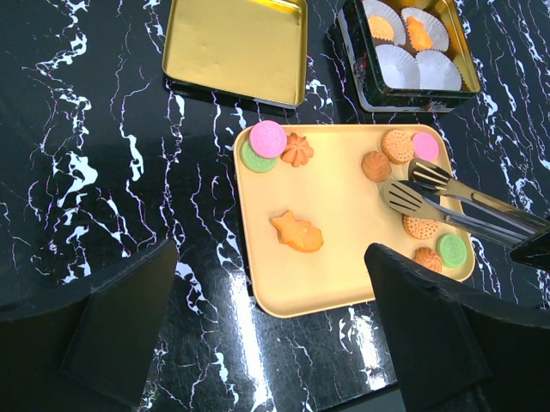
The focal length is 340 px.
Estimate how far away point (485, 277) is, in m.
0.460
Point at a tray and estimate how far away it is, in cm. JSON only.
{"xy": [327, 192], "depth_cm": 41.4}
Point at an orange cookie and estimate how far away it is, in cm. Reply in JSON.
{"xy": [398, 146], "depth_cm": 45.0}
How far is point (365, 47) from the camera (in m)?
0.431
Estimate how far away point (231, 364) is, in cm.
33.7
